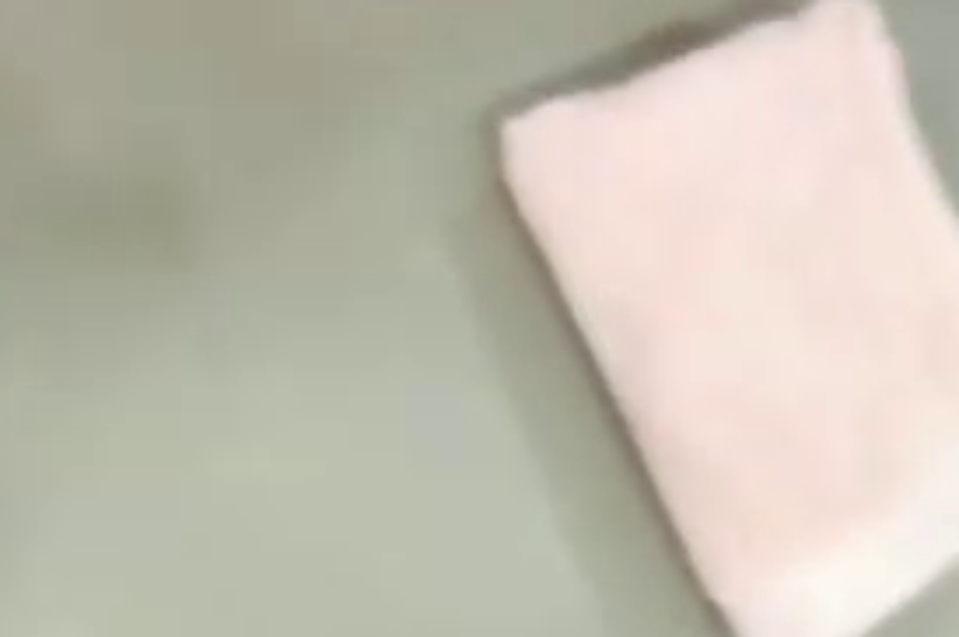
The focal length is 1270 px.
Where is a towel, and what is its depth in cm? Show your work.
Pixel: (782, 348)
Edge pixels: (671, 56), (930, 584)
Apparent size = √((930 - 671)² + (584 - 56)²) = 588 px
Real size ≈ 25.8 cm
Distance = focal length × real size / apparent size = 1270 × 25.8 / 588 = 55.7 cm
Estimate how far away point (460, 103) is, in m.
0.56
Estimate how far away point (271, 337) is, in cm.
52.4
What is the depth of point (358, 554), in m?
0.52
